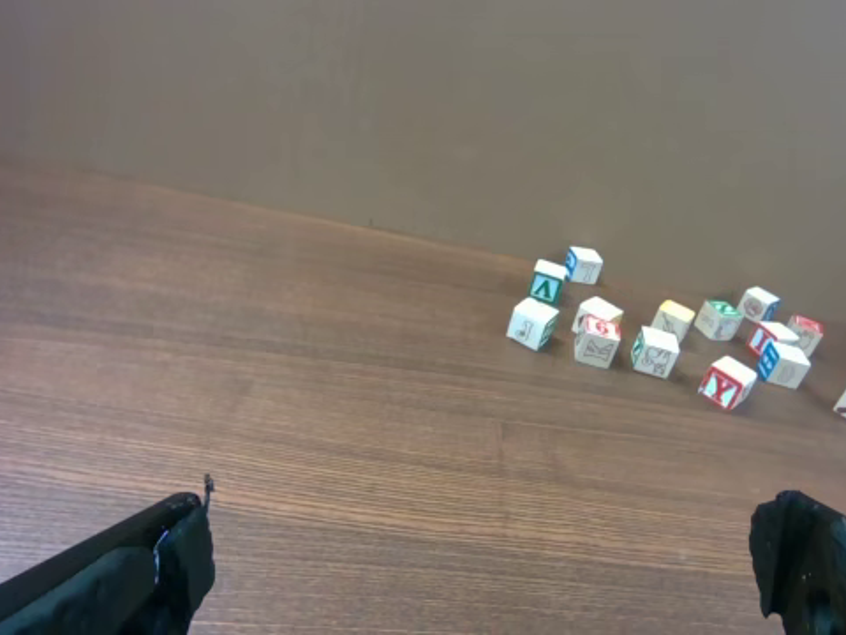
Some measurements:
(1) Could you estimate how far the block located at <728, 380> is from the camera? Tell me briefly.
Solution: Depth: 46.8 centimeters.
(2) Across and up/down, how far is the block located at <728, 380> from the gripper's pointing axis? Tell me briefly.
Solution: Shift 19.4 centimeters to the right and 17.8 centimeters down.
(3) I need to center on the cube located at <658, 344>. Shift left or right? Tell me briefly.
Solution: Pretty sure it's right.
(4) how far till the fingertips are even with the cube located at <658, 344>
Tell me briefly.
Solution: Still 35.5 centimeters.
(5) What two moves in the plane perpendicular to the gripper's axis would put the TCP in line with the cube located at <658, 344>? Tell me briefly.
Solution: You'd move 14.0 centimeters to the right and 16.0 centimeters down.
